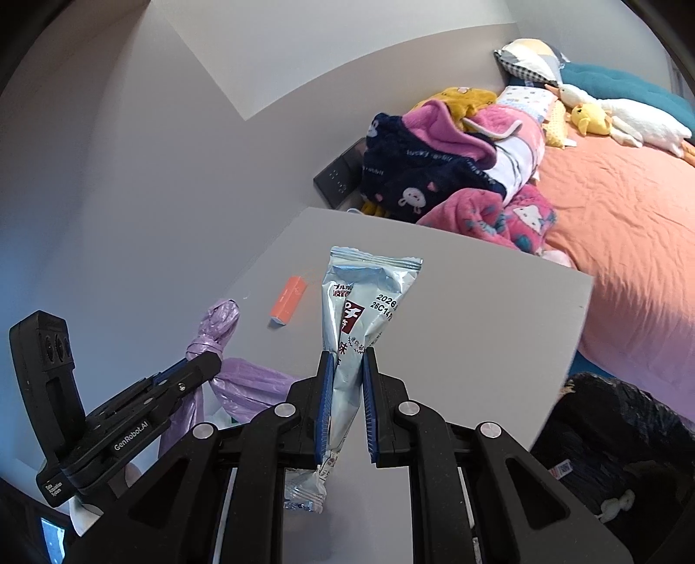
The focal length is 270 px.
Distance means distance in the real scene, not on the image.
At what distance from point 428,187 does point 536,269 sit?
259 millimetres

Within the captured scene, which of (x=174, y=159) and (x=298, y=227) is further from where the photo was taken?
(x=298, y=227)

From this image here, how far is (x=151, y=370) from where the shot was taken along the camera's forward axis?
1.290ft

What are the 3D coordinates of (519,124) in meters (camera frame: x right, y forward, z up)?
(0.431, 0.470, 0.424)

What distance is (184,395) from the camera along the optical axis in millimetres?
140

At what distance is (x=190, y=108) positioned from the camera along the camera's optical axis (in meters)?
0.294

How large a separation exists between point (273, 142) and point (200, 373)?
42.2 centimetres

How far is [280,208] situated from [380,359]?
1.175 ft

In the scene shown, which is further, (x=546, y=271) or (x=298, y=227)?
(x=298, y=227)

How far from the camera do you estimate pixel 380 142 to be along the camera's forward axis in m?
0.442

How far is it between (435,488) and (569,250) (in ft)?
2.200

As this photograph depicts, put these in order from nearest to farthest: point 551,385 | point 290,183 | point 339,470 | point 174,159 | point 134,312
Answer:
point 551,385
point 339,470
point 174,159
point 134,312
point 290,183

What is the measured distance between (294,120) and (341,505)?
0.576 meters

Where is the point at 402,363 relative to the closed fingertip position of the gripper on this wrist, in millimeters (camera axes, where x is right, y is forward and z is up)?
(49, 109, -30)

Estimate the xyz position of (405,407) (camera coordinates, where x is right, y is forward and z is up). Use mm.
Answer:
(18, 78, -37)

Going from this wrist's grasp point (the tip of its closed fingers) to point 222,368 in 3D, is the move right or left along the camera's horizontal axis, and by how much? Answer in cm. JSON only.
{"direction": "left", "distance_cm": 9.1}

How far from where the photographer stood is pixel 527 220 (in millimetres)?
449

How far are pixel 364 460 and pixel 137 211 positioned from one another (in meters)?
0.451

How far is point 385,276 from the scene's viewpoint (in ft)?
0.452

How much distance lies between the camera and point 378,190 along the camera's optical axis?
0.495 m

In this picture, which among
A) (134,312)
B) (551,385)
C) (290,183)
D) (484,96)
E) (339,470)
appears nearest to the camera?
(551,385)

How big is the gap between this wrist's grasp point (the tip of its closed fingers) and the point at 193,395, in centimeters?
11.8

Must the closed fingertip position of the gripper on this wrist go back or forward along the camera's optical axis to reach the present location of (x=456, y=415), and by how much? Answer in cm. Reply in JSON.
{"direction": "forward", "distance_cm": 5.7}

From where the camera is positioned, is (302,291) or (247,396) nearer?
(247,396)

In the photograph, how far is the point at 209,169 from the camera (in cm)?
36.4

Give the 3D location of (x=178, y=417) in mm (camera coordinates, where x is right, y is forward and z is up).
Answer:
(-114, 138, -84)

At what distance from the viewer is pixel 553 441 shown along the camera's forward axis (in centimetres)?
25.6
